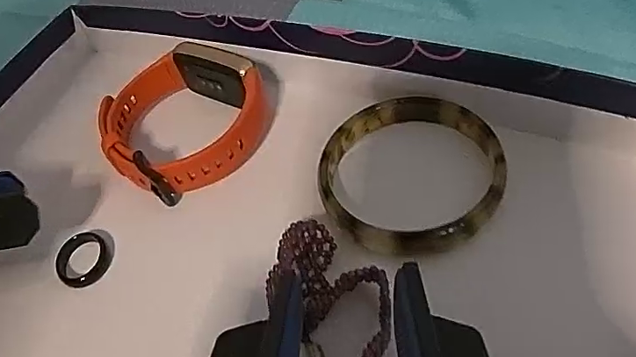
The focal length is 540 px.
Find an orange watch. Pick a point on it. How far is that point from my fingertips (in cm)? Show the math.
Where the fingertips would meet: pixel (348, 300), depth ≈ 12.9 cm
Orange watch: pixel (217, 74), depth ≈ 20.5 cm
Ahead = object depth - fingertip depth = 20.5 - 12.9 = 7.6 cm
Right of the fingertips ≈ -5.1 cm
Down from the fingertips ≈ -6.7 cm
Straight-line distance = √(ahead² + right² + down²) = √(7.6² + (-5.1)² + (-6.7)²) = 11.3 cm
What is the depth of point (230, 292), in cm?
16.3
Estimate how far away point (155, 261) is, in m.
0.175
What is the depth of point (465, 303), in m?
0.148
